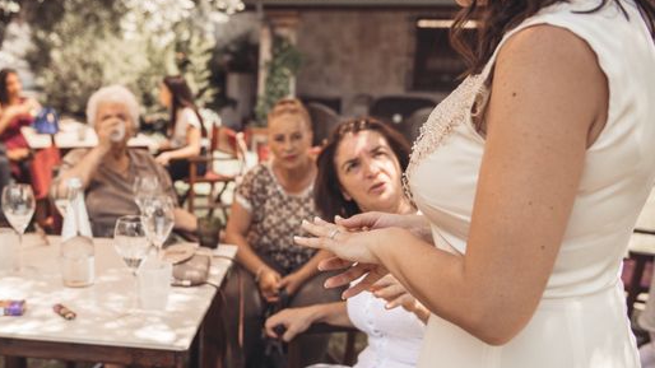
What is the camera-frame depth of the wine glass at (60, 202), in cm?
305.6
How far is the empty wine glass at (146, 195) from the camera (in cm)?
351.4
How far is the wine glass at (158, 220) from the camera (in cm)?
239.1
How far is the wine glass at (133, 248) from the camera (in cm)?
228.1
